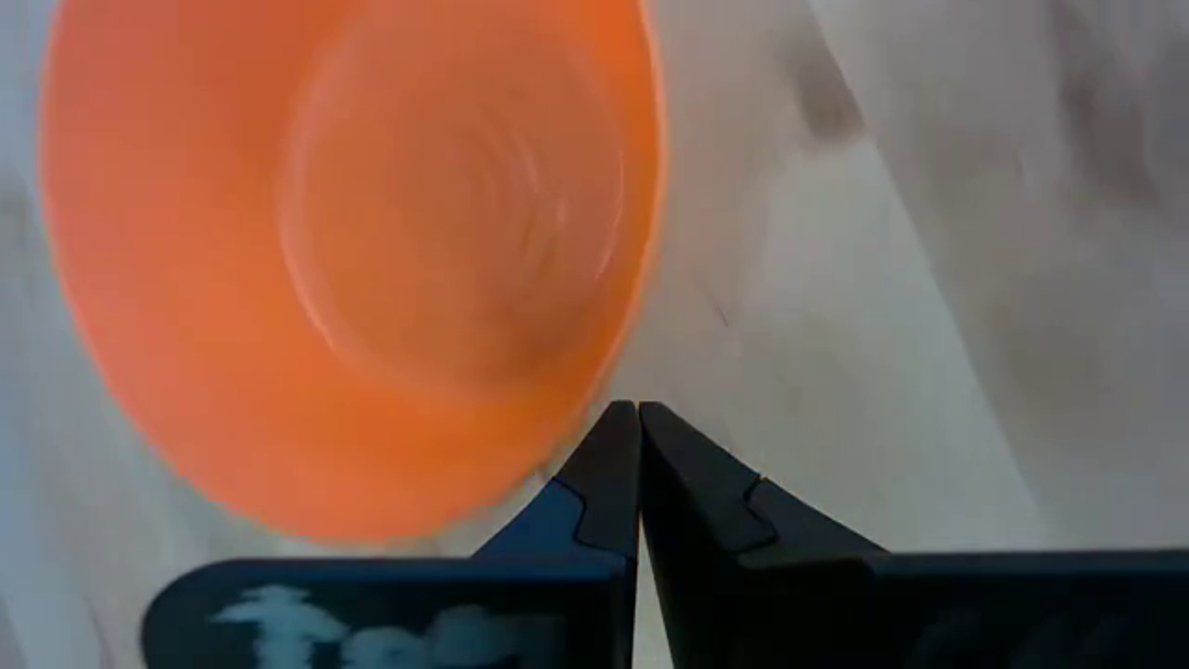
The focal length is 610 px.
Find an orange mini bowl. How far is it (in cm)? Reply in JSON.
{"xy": [353, 173], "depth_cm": 13.4}
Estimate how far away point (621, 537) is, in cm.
6.2
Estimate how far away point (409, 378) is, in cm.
13.4
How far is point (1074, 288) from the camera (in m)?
0.099
